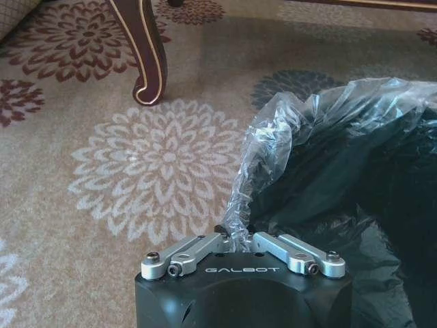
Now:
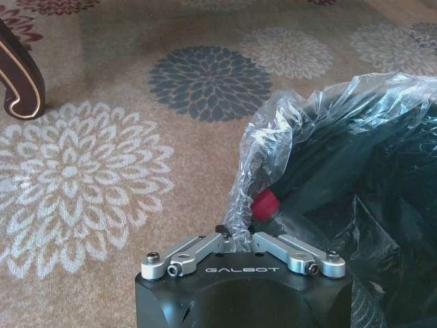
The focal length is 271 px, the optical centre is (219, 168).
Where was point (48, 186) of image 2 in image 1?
[150, 165]
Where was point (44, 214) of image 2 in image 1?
[142, 187]
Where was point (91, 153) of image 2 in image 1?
[190, 146]
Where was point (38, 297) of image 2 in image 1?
[124, 255]
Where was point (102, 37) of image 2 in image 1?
[218, 48]
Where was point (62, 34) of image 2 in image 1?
[186, 40]
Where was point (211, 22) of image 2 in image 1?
[320, 51]
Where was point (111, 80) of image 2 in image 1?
[219, 86]
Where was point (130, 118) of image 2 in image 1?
[229, 123]
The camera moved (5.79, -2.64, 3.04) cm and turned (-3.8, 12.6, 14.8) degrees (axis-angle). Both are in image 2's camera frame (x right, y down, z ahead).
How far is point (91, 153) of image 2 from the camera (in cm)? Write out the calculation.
Same point in image 1: (190, 146)
Lens distortion: small
Corrected for the turn = (190, 146) rotated by (3.8, -12.6, -14.8) degrees = (120, 143)
Shift in x = 120 − 91 = 29 px
Pixels from centre = 120 − 219 = -99 px
Depth = (focal length × move right − pixels from centre × move ahead) ÷ shift = (271 × 5.79 − (-99) × 3.04) ÷ 29 = (1569.09 − (-300.96)) ÷ 29 = 1870.05 ÷ 29 = 64.5 cm
